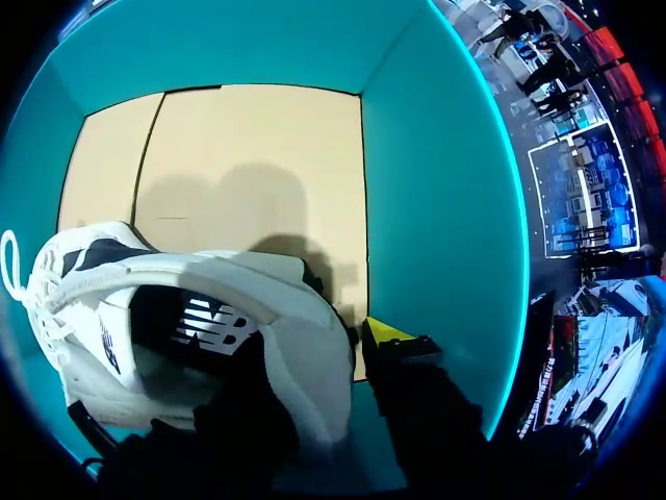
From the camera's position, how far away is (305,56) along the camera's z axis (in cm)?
13.9

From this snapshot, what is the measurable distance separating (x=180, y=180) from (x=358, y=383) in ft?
0.756

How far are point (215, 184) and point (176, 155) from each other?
0.051 meters

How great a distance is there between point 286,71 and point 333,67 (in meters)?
0.043

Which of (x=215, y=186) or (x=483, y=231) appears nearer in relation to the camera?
(x=483, y=231)

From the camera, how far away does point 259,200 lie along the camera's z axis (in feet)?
0.536

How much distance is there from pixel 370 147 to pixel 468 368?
0.575 ft

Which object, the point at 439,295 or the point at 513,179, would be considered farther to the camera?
the point at 439,295

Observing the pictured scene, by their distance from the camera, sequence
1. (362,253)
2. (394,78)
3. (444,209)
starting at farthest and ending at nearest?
(362,253)
(394,78)
(444,209)

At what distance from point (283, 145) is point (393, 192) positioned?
100 millimetres

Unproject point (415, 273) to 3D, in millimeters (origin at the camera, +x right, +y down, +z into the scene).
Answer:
(47, 19, 123)

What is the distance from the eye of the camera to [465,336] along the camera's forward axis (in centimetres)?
8.1

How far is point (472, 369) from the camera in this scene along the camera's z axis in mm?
72

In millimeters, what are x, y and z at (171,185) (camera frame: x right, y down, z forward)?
(-135, -45, 141)

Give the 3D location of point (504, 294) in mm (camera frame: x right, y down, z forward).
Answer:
(64, 20, 64)

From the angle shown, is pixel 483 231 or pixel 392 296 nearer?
pixel 483 231

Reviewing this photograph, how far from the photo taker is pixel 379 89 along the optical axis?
0.515ft

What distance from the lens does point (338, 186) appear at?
0.183 metres

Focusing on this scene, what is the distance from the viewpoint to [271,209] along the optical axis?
16.6cm

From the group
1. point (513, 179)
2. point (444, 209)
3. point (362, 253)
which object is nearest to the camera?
point (513, 179)

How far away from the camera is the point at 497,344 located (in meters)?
0.063

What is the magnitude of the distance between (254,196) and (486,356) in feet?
0.587

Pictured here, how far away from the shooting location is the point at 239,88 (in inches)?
6.33
